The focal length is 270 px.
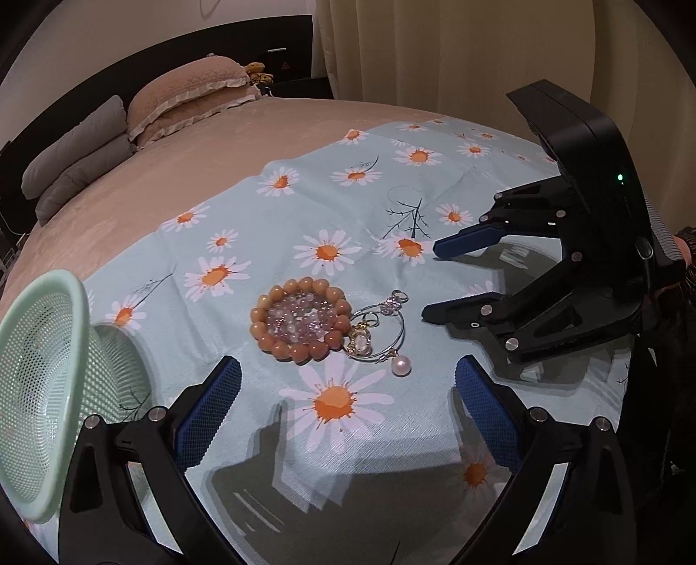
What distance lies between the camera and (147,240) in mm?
266

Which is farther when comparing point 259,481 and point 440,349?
point 440,349

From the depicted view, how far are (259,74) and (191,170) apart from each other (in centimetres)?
138.4

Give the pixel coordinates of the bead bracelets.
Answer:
(299, 320)

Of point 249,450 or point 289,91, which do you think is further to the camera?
point 289,91

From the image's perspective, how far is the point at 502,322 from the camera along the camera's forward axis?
4.76 inches

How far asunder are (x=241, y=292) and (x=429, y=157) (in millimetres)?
300

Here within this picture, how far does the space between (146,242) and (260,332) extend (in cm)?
22.5

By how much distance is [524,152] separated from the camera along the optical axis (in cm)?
41.0

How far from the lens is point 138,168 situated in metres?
0.555

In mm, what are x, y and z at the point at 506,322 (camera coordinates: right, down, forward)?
(82, 20, 119)

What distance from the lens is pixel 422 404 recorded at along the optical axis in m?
0.135

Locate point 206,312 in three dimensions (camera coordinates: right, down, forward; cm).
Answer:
(-11.2, 2.3, 19.2)

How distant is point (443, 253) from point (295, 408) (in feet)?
0.512

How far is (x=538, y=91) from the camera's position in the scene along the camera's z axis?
67 millimetres

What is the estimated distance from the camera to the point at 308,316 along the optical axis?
18.4cm

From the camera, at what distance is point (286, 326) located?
18.0 cm

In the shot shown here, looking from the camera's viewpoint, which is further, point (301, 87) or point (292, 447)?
point (301, 87)
